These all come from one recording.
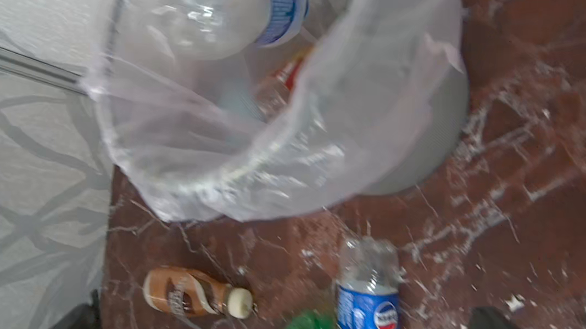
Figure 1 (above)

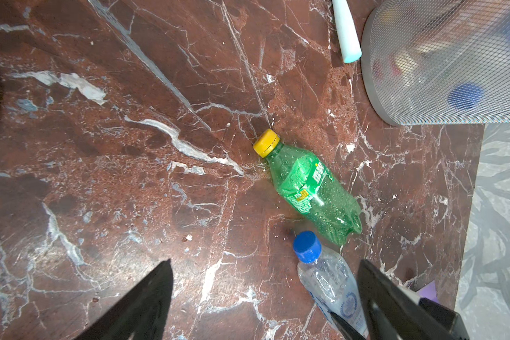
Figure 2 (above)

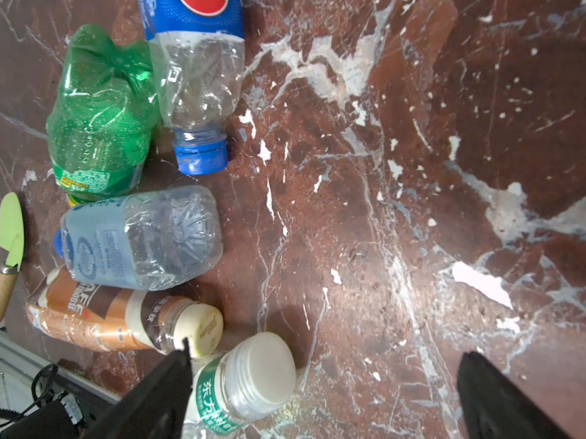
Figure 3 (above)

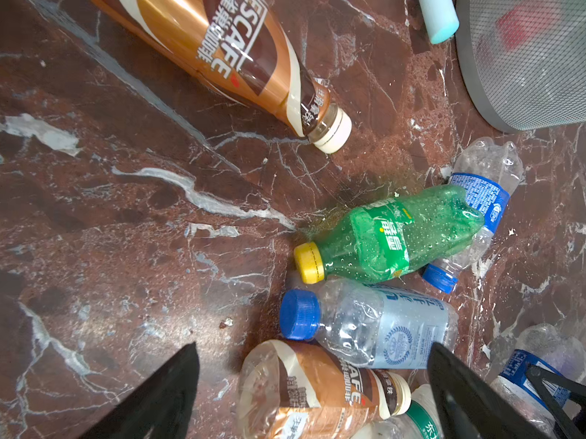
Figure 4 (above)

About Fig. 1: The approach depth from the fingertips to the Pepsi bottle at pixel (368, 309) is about 0.178 m.
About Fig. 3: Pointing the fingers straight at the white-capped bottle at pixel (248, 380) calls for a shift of 0.039 m to the left and 0.079 m down.
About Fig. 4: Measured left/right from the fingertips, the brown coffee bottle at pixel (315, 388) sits 0.003 m to the right.
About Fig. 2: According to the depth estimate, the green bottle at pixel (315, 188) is 0.219 m from the camera.
